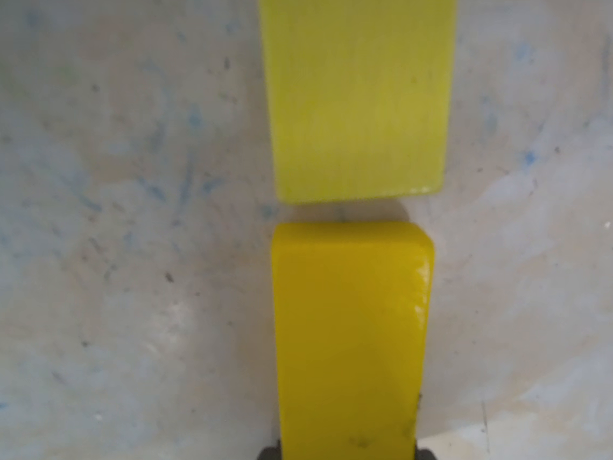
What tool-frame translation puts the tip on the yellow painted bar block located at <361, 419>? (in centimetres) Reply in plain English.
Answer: 0.5 cm right, 2.7 cm up and 1.1 cm back from the fingertips.
